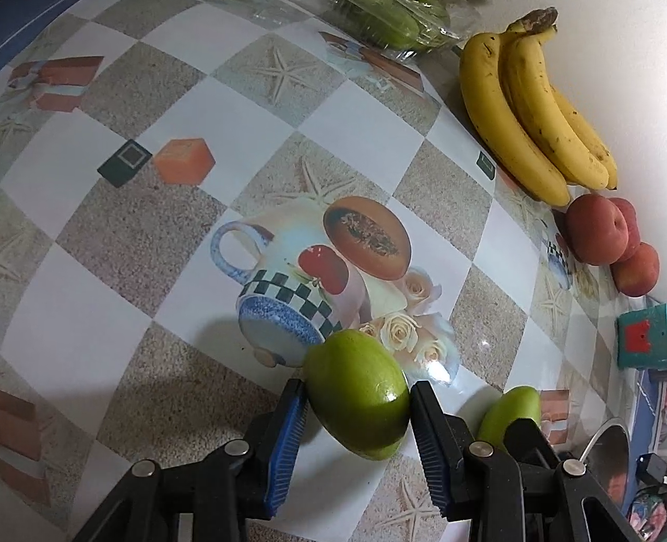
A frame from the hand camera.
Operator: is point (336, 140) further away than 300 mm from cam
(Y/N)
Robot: N
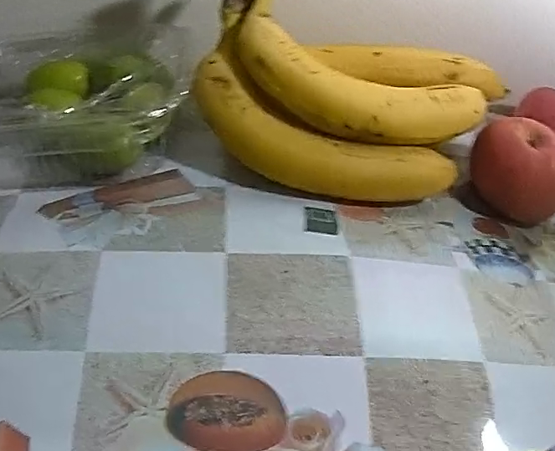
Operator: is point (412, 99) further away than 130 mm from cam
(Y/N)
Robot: Y
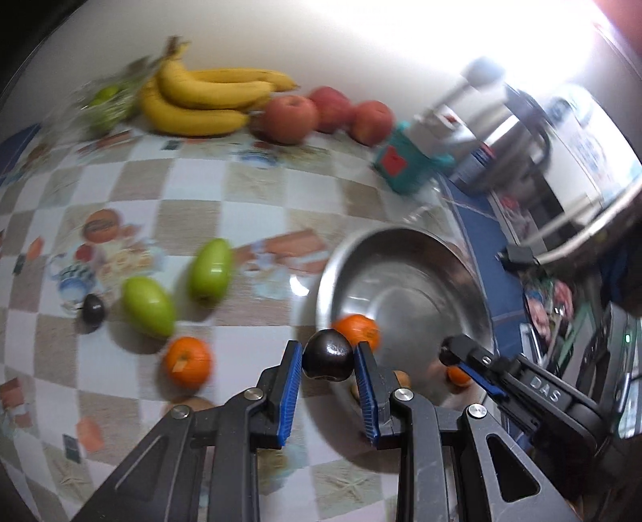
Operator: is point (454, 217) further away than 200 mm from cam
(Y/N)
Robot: Y
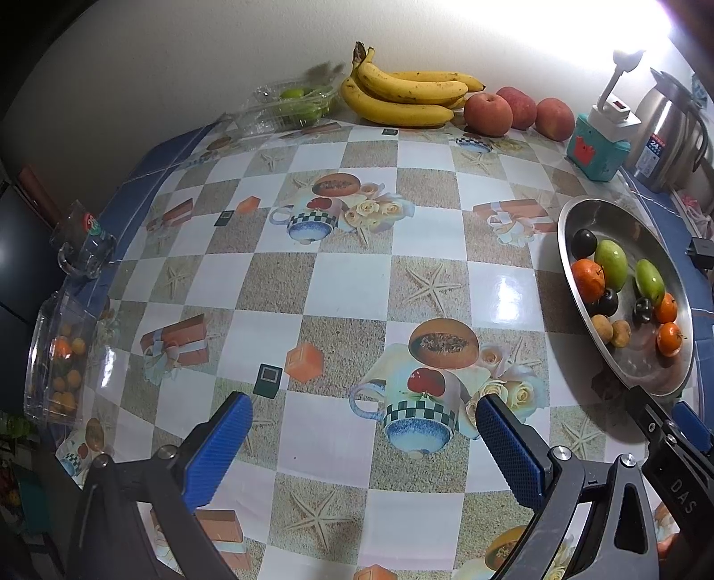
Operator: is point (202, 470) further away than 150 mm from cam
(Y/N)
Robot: N
